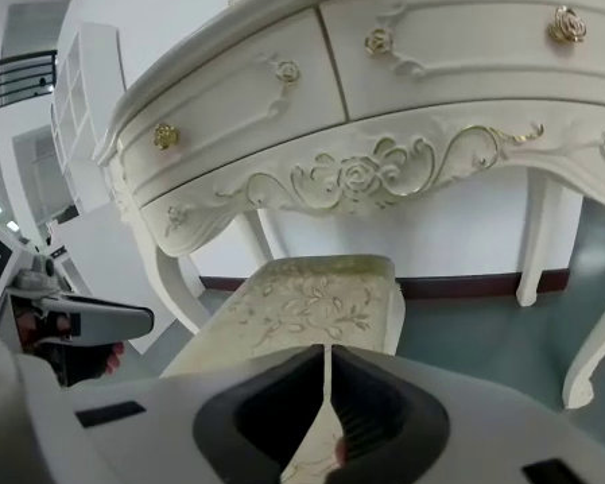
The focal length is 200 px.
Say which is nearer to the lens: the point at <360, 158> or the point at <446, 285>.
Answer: point at <360, 158>
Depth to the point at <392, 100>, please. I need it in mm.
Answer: 139
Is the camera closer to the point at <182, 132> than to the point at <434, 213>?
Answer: yes
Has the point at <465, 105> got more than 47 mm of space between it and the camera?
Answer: yes
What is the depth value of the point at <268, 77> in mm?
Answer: 166
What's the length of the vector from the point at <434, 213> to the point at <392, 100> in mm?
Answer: 520
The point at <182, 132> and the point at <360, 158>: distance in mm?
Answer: 211
